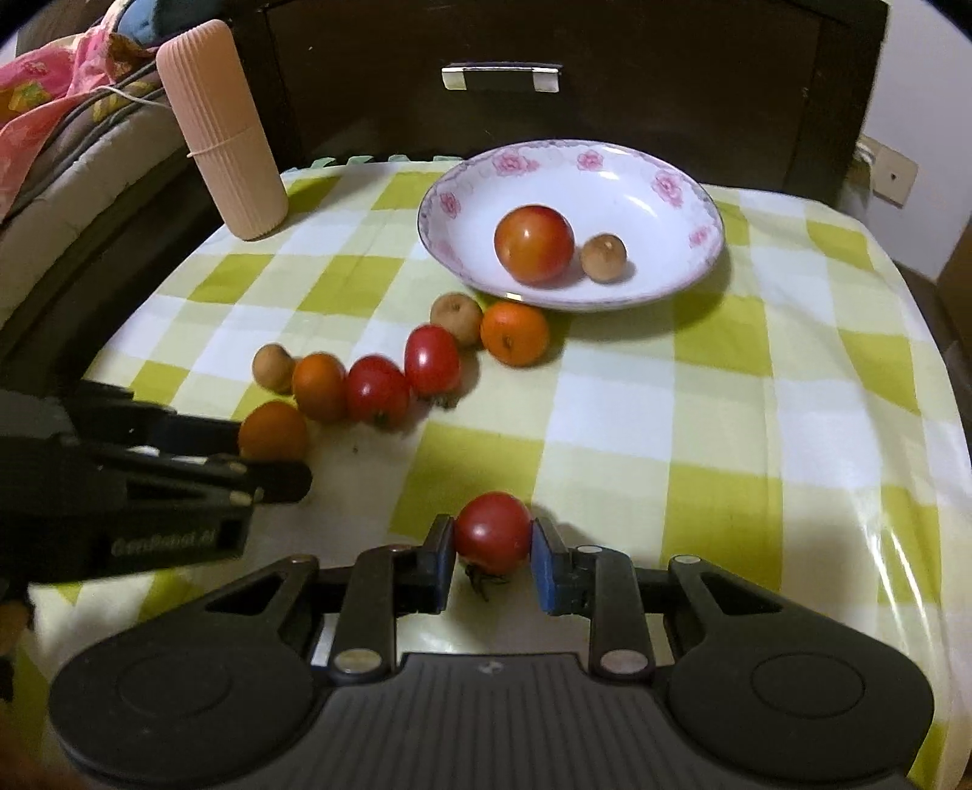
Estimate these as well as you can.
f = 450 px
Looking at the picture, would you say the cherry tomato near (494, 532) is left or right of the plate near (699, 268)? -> left
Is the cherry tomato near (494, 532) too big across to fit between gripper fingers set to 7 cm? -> No.
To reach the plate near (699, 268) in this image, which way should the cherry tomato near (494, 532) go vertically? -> up
